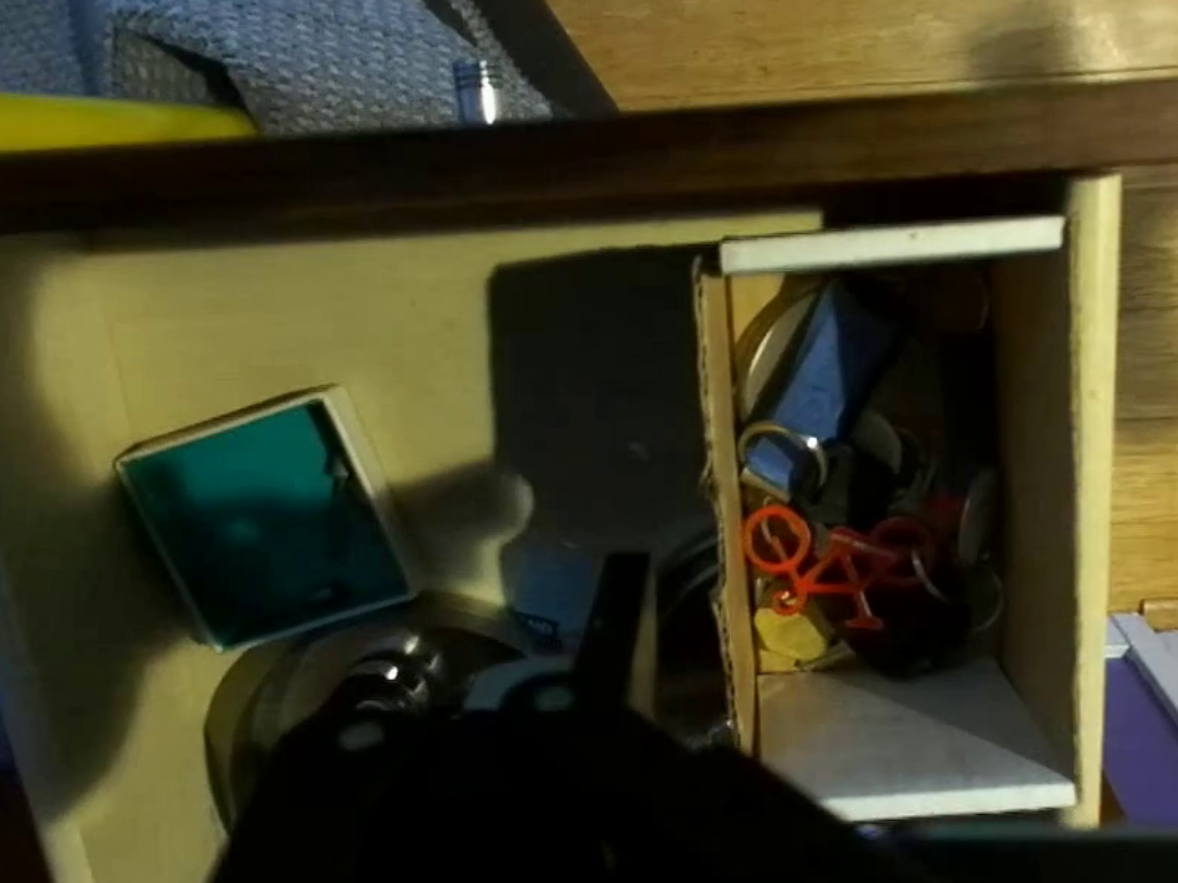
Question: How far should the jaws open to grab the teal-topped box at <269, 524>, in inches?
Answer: My estimate is 2.7 in.

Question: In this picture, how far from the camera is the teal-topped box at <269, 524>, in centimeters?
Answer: It's 34.5 cm away.

